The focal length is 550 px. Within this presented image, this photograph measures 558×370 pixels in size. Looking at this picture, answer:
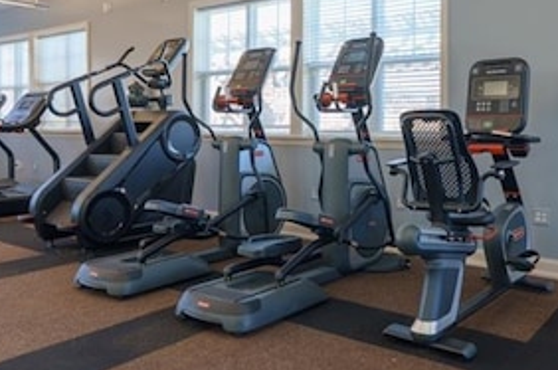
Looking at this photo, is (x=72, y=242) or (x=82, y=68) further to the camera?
(x=82, y=68)

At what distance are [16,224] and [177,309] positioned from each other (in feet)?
13.5

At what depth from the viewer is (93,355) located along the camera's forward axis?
309 centimetres

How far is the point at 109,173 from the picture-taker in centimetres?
457

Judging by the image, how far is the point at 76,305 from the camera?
3894 millimetres

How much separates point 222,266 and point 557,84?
10.1ft

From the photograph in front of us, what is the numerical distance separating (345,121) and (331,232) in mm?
1916

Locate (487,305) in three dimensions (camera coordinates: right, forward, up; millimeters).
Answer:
(1373, 3538, -778)

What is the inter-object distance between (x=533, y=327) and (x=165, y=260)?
2614 millimetres

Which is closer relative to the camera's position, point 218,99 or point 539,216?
point 539,216

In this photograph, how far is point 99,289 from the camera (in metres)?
4.14

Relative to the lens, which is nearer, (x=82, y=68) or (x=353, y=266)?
(x=353, y=266)

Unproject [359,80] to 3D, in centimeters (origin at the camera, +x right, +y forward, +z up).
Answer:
(61, 399, 79)

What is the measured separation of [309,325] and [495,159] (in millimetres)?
1555

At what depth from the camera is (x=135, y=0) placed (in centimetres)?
735

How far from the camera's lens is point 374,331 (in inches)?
126

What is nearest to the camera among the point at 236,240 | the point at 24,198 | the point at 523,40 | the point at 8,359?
the point at 8,359

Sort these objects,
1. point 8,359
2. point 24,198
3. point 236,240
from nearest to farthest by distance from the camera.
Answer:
1. point 8,359
2. point 236,240
3. point 24,198

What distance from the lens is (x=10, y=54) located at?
996 centimetres

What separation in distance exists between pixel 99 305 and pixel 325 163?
185 cm

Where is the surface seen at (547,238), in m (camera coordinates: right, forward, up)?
(2.08, 4.08, -0.41)

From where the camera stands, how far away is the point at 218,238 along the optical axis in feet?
17.3

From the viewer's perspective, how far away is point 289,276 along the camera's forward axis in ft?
12.9
